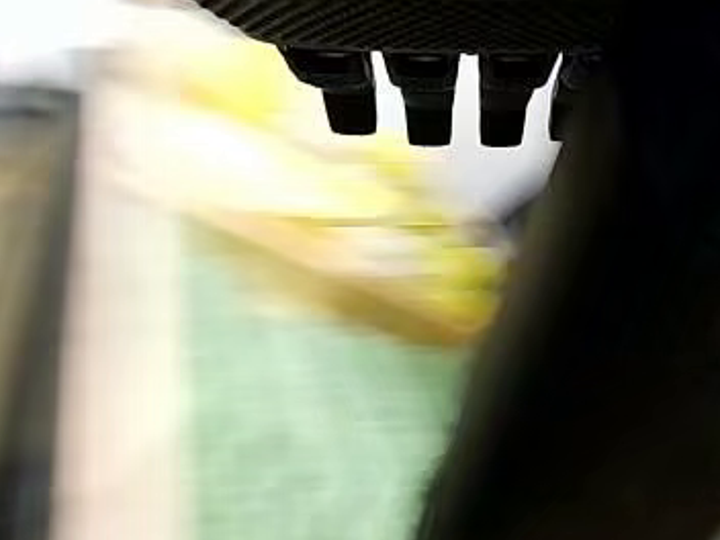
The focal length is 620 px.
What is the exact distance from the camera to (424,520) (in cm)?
10.6

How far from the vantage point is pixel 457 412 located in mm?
94

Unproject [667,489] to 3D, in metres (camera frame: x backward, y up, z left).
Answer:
(-0.071, -0.026, -0.036)

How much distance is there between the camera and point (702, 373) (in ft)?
0.194

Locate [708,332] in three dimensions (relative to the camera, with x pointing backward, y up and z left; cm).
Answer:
(-5.6, -0.6, -3.3)

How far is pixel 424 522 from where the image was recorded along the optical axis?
106 mm

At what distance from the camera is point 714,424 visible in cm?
6.2

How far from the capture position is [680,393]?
6.1 cm

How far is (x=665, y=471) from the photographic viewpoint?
0.069 m

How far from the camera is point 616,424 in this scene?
0.067 meters

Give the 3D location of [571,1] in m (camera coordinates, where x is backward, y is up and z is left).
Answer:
(-0.055, 0.025, -0.020)

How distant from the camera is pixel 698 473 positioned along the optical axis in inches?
2.66
